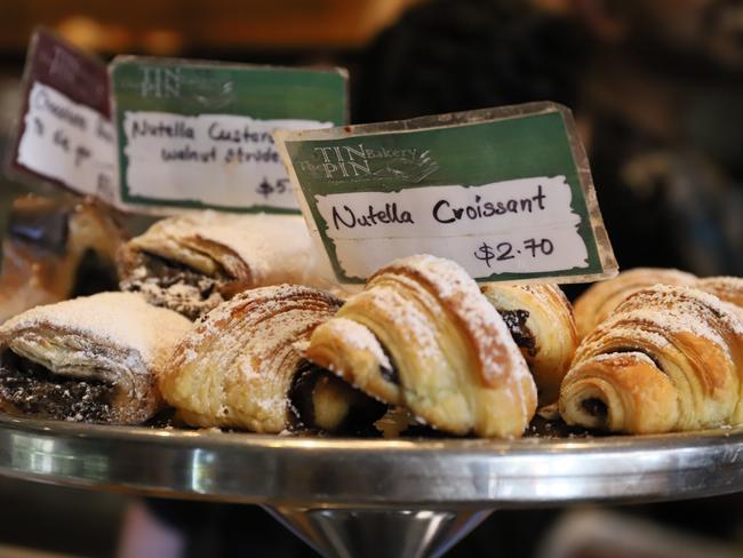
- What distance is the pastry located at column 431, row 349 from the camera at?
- about 51.8 centimetres
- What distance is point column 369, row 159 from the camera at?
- about 56.6 centimetres
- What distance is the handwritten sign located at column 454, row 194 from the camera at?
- about 56.3 centimetres
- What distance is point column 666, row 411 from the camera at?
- about 54.4 centimetres
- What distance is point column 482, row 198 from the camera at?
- about 56.1 centimetres
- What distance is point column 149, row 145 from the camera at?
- about 72.2 centimetres
